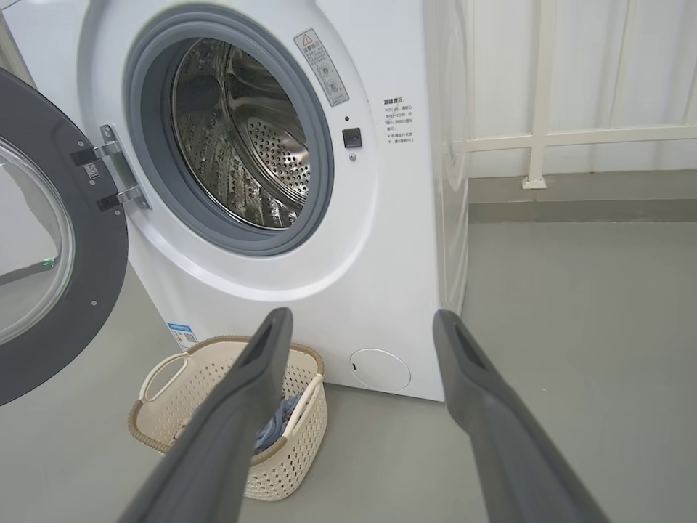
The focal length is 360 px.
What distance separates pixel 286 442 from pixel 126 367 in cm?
60.3

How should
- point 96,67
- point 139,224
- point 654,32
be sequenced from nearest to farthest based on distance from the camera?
point 96,67 < point 139,224 < point 654,32

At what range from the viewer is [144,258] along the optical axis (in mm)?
671

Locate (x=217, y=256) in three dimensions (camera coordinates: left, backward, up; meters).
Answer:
(0.222, -0.618, 0.008)

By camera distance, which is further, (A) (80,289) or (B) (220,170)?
(B) (220,170)

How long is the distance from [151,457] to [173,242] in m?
0.38

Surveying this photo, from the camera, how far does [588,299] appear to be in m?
0.78

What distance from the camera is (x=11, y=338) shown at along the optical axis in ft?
1.53

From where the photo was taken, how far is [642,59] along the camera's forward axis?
0.95 metres

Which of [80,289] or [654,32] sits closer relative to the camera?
[80,289]

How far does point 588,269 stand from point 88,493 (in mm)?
1113

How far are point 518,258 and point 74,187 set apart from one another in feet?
3.14

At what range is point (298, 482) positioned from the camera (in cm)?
51.8

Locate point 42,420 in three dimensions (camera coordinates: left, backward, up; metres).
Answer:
(0.653, -0.756, -0.339)

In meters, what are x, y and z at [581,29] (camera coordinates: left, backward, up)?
(-0.652, -0.978, 0.648)

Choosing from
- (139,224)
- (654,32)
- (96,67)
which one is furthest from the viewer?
(654,32)

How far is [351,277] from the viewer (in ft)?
1.70

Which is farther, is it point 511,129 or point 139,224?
point 511,129

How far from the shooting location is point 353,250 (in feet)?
1.66

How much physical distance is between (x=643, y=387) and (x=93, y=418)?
1024 millimetres

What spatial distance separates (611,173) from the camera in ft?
3.83

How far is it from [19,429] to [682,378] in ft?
4.14

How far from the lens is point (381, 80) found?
0.36m
